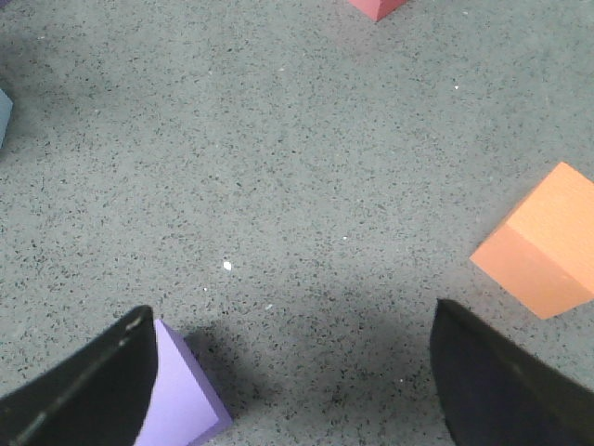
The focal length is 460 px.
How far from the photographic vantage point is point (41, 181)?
33.5cm

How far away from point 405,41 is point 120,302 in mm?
312

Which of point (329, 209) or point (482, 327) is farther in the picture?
point (329, 209)

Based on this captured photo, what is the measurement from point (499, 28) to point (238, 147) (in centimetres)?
25.9

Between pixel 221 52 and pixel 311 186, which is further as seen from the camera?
pixel 221 52

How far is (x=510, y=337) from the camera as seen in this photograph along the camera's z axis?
0.296 meters

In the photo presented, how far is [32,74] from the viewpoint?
1.234 feet

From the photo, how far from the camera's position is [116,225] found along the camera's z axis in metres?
0.322

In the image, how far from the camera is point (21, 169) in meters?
0.339

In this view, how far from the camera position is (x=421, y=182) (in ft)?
1.121

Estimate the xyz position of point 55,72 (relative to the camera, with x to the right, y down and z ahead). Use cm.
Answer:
(-19.5, -11.5, 37.8)

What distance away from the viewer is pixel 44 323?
0.293 meters

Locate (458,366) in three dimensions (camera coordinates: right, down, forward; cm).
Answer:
(3.6, 3.3, 9.9)

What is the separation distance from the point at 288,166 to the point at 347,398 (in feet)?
0.542

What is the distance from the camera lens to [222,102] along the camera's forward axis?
0.369m

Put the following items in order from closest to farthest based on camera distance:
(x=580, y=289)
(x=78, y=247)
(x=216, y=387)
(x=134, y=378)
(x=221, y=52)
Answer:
(x=134, y=378) → (x=580, y=289) → (x=216, y=387) → (x=78, y=247) → (x=221, y=52)

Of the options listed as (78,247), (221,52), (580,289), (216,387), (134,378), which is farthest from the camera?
(221,52)

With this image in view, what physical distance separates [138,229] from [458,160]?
0.794ft

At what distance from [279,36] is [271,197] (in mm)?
156

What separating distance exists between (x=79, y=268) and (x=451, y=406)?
0.893 ft

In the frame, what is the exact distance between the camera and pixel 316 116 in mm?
365

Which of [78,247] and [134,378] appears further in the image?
[78,247]

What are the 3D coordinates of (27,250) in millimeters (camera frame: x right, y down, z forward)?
(-181, 26, 313)
